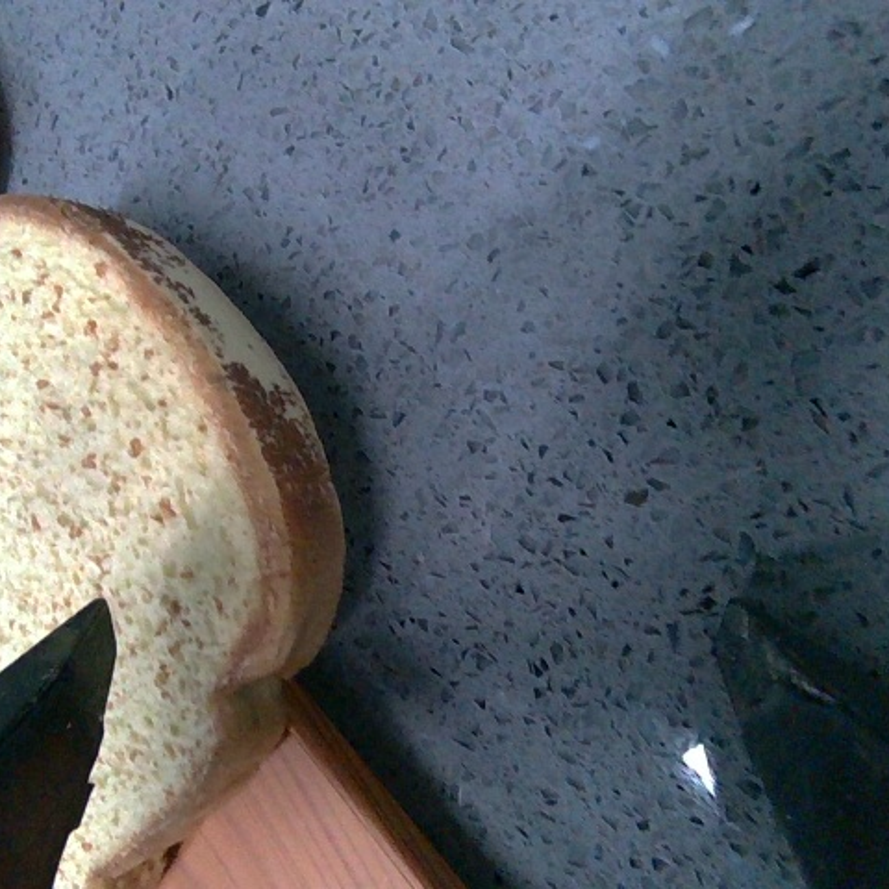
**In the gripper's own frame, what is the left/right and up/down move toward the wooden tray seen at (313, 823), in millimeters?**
You'd move 13 millimeters left and 60 millimeters down.

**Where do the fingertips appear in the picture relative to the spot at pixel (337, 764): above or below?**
The fingertips appear above the spot at pixel (337, 764) in the picture.

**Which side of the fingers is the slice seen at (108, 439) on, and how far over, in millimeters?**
Best guess: 45 millimeters left.

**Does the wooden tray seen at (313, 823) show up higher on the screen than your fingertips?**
No.

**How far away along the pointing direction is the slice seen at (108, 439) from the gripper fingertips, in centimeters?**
It's 2.7 centimeters.

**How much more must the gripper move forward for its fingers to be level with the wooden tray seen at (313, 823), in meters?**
Something like 0.009 meters.

